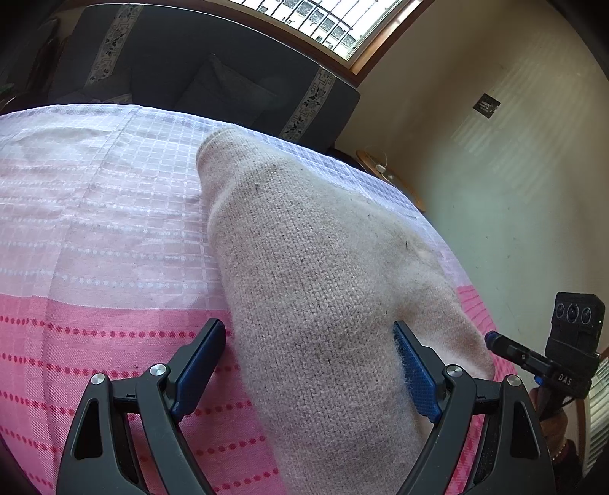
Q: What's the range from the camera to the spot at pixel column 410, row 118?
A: 56.6 inches.
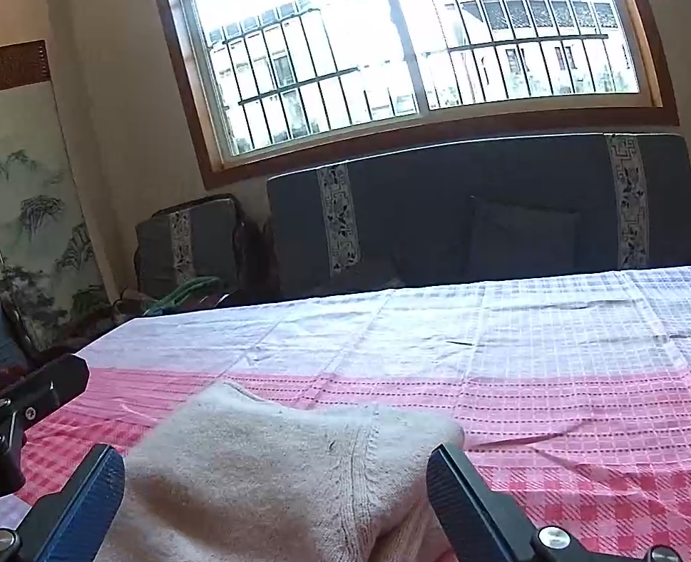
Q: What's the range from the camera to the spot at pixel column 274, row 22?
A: 72.4 inches.
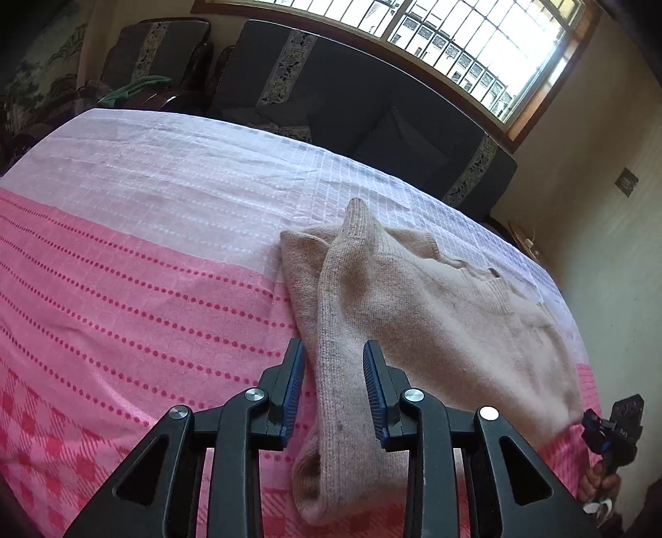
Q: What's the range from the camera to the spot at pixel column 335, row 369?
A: 5.0 inches.
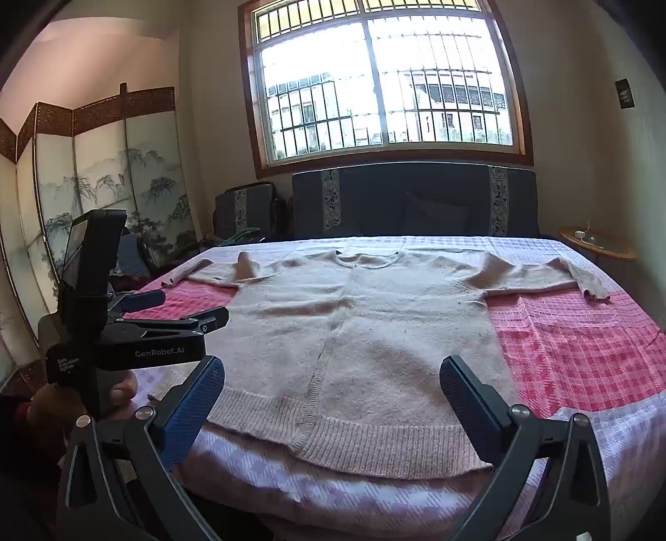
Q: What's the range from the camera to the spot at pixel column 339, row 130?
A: 69.2 inches.
